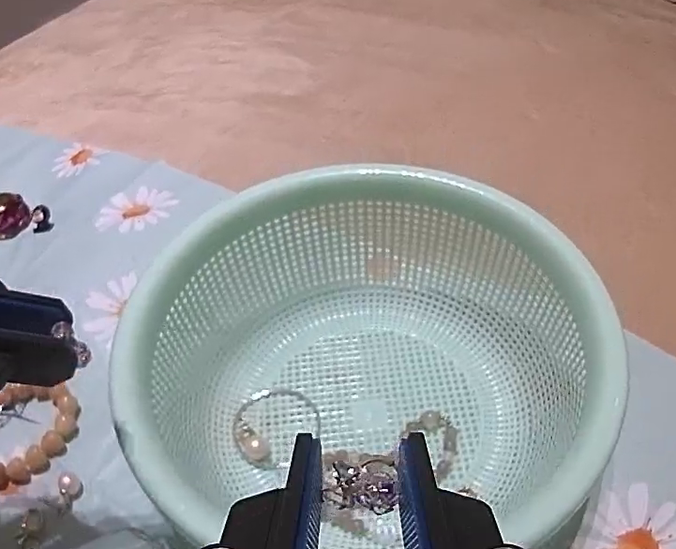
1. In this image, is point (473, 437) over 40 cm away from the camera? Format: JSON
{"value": false}
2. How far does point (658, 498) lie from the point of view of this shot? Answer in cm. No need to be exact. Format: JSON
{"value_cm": 23}
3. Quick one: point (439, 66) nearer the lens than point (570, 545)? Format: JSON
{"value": false}
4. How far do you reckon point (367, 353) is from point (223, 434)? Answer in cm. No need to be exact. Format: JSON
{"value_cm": 9}
